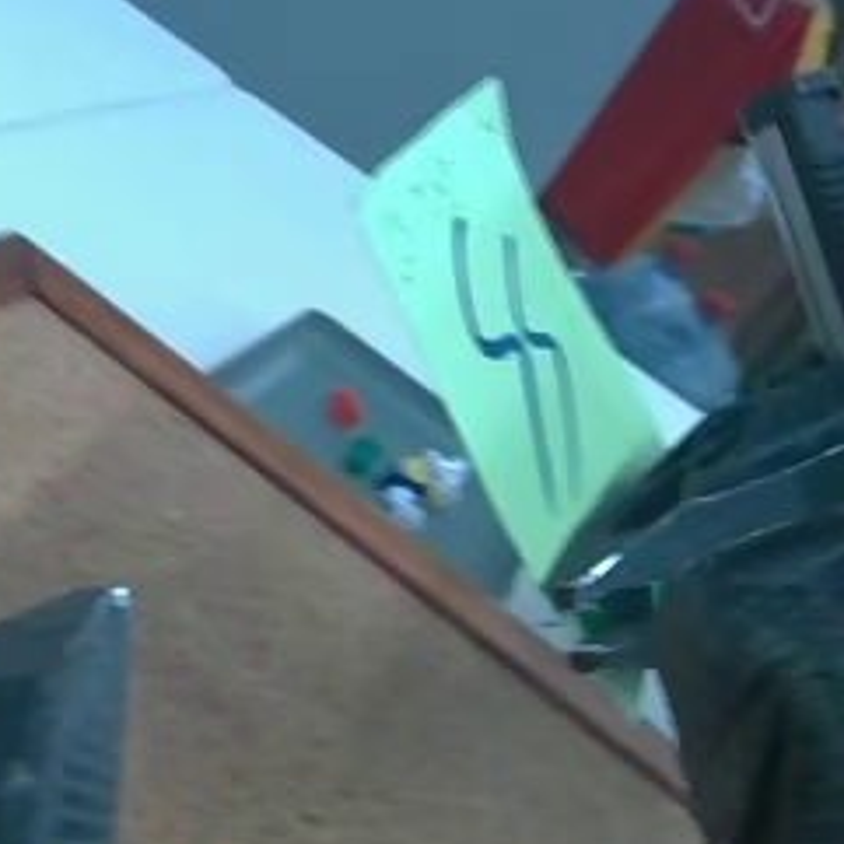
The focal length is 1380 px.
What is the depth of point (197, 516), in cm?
27.7
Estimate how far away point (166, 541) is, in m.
0.263
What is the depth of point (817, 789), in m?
0.075
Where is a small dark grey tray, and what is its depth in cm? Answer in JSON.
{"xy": [292, 369], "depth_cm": 38.1}
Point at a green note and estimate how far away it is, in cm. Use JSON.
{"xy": [548, 411], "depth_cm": 18.3}
